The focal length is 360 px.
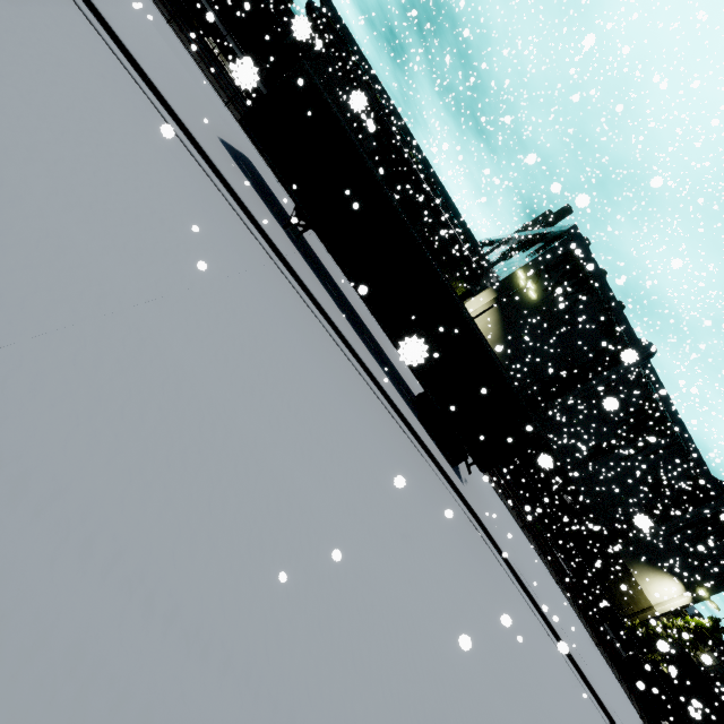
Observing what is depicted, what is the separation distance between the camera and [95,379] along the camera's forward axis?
344 centimetres

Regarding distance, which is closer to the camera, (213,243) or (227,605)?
(227,605)

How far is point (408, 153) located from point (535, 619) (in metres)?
39.6

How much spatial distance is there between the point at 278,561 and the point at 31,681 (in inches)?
91.5

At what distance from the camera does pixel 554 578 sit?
74.8 feet

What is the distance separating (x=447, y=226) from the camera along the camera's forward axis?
38.3 m

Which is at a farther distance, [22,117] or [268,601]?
[22,117]

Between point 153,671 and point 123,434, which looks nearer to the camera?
point 153,671

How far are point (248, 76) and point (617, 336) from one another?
37556 mm

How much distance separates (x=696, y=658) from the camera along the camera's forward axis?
3691cm

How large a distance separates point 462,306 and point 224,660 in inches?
457

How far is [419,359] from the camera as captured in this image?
7.10ft

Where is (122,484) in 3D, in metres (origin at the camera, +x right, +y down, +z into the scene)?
(-2.05, 1.05, 3.10)

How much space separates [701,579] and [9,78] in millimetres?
59122

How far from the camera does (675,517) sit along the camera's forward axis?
3472 cm

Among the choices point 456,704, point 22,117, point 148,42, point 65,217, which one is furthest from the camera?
point 148,42

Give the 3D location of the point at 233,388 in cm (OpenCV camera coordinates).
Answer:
(-187, 39, 528)

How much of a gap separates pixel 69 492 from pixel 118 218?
4.14 metres

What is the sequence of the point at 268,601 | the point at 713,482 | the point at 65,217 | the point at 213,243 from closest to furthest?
the point at 268,601 < the point at 65,217 < the point at 213,243 < the point at 713,482

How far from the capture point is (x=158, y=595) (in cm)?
286

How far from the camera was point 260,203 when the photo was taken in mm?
12008

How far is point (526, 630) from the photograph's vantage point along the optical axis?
11.3 metres

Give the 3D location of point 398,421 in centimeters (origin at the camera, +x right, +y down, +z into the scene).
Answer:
(123, 198, 1209)
